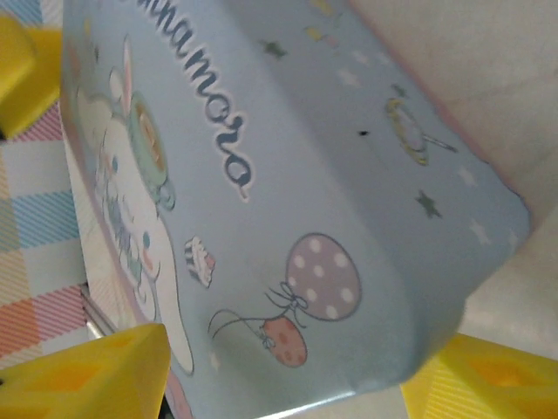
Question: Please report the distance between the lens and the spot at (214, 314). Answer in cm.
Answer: 9.4

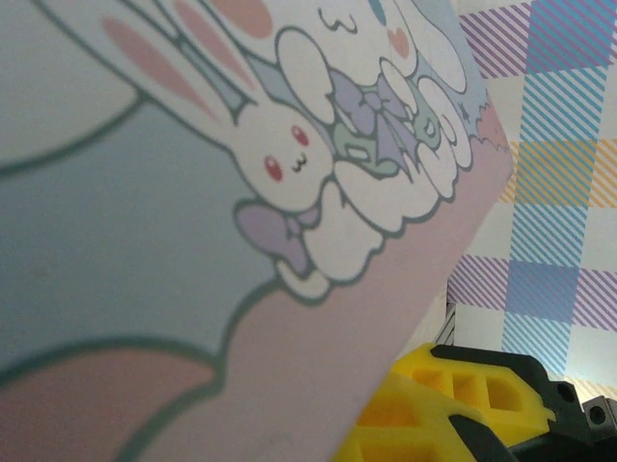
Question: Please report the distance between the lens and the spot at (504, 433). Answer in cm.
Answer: 11.6

